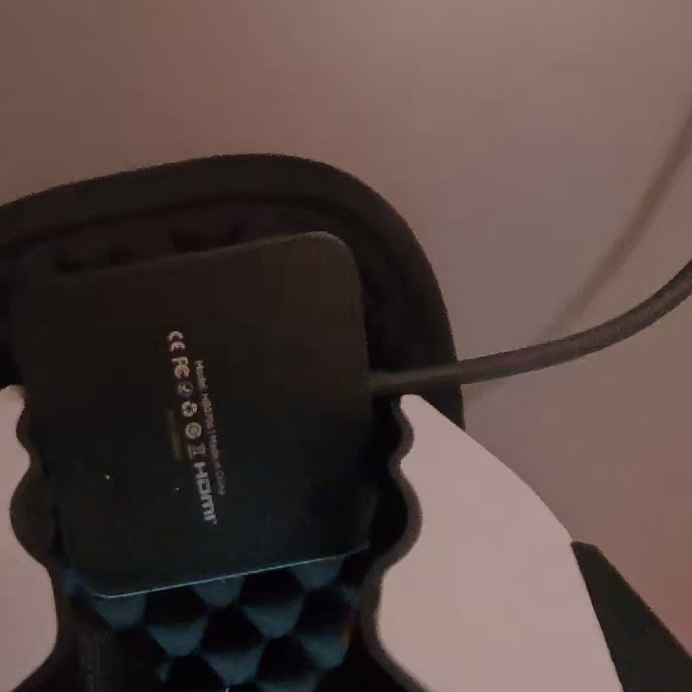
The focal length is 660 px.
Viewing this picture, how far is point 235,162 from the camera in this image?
0.14 meters

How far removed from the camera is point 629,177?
176 mm

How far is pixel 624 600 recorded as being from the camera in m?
0.09

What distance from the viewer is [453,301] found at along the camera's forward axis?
0.555 ft

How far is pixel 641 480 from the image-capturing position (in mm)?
190

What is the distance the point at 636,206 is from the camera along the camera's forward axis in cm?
17.7

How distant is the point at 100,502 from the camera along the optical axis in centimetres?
11.0
